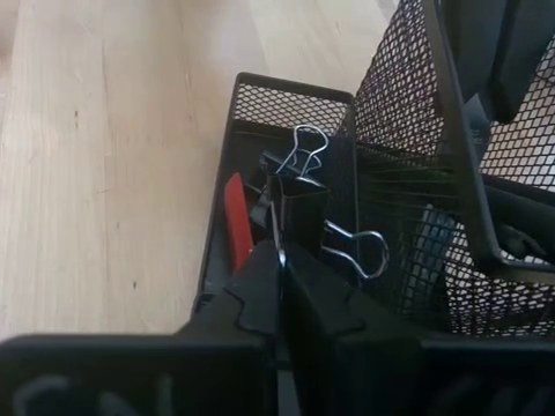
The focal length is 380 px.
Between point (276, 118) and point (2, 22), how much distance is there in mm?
172

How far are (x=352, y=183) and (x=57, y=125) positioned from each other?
14.5cm

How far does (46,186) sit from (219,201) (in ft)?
0.259

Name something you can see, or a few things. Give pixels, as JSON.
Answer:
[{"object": "black binder clip", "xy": [301, 206]}]

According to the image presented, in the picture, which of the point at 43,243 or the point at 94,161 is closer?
the point at 43,243

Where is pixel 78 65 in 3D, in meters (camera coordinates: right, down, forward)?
(-0.111, -0.079, 0.196)

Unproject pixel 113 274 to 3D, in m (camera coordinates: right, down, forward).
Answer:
(-0.068, 0.028, 0.149)

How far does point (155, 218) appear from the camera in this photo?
6.46 inches

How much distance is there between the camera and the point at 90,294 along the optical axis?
0.469 feet

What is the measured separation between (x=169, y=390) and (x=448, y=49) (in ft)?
0.349

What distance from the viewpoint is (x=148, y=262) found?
15.4 cm

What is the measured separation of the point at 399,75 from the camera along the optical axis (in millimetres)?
130

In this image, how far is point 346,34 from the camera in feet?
0.832

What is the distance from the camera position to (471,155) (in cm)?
8.7

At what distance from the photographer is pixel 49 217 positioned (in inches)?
6.04

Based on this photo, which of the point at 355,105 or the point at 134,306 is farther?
the point at 355,105

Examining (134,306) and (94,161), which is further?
(94,161)

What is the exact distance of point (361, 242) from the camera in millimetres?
144
